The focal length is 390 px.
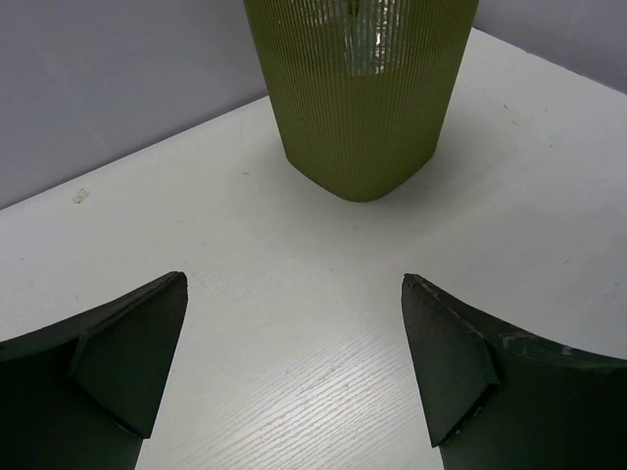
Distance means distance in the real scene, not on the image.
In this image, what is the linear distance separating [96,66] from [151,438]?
501 millimetres

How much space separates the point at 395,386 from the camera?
38.4cm

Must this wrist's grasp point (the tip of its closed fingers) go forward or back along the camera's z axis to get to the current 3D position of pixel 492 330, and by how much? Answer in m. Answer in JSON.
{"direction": "back", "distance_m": 0.061}

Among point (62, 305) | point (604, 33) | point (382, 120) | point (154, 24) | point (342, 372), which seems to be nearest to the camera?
point (342, 372)

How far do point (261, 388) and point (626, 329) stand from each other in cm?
38.2

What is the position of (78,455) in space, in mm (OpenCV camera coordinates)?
(-50, 48, 83)

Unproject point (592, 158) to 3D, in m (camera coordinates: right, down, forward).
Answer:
(0.407, -0.115, 0.541)

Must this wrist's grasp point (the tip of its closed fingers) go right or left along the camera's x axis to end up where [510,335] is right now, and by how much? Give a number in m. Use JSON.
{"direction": "right", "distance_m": 0.051}

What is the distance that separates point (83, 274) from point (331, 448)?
1.258 feet

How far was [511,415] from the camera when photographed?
0.225 feet

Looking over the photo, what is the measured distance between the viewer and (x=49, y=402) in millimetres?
72

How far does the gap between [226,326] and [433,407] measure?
0.358 metres

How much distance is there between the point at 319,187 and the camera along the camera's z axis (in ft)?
1.840

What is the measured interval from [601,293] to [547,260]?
61 mm

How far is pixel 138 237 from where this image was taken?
0.538m

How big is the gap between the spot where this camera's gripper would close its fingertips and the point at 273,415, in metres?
0.279

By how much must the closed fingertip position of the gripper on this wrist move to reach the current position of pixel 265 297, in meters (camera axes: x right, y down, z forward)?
(-0.043, 0.053, 0.310)

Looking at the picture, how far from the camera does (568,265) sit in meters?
0.443

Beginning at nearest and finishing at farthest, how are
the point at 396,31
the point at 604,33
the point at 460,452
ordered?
the point at 460,452 < the point at 396,31 < the point at 604,33

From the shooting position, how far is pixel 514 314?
41.5 cm

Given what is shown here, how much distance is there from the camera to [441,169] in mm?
557

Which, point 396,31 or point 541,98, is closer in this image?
point 396,31

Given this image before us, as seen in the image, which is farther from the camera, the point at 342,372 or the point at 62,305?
the point at 62,305

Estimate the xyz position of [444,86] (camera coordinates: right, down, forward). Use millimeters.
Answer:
(167, -184, 463)

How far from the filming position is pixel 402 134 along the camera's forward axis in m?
0.465

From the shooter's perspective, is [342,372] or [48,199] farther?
[48,199]

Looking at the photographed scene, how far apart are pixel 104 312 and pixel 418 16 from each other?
379 mm
